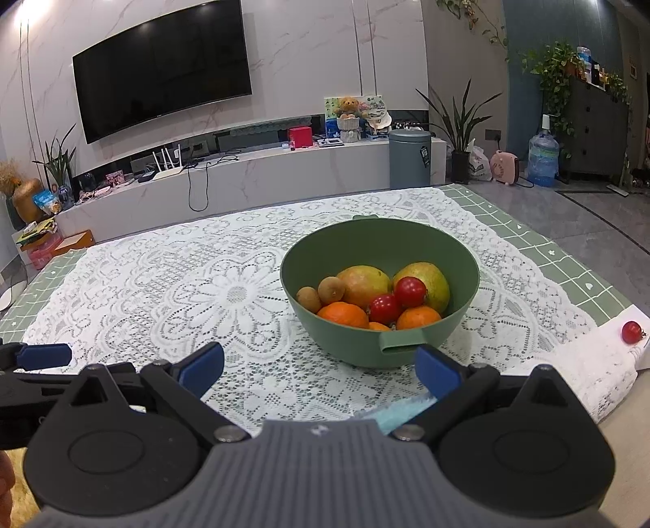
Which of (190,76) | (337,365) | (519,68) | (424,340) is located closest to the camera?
(424,340)

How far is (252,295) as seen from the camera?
1.326ft

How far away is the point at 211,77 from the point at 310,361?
1.871m

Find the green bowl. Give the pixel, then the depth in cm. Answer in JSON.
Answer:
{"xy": [380, 293], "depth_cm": 30.9}

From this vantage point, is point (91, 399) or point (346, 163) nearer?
point (91, 399)

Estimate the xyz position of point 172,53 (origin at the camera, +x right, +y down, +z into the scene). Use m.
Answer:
(-0.910, -1.353, 1.347)

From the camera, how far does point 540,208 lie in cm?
155.2

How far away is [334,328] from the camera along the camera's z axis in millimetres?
231

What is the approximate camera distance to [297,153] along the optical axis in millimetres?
1700

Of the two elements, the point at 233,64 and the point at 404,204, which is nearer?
the point at 404,204

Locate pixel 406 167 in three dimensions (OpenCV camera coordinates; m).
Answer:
(0.490, -0.600, 1.605)

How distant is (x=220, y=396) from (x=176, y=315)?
163mm

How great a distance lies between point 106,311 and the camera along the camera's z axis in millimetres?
402

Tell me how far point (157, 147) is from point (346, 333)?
2089 mm

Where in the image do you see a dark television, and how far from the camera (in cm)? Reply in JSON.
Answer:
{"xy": [162, 68], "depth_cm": 138.7}

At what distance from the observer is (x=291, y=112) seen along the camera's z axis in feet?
5.870

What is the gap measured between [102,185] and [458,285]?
2397 millimetres

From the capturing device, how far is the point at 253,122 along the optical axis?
1787 mm

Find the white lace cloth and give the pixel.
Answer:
(170,293)

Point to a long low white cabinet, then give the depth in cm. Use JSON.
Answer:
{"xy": [243, 178], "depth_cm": 173.1}

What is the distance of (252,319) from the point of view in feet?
1.195
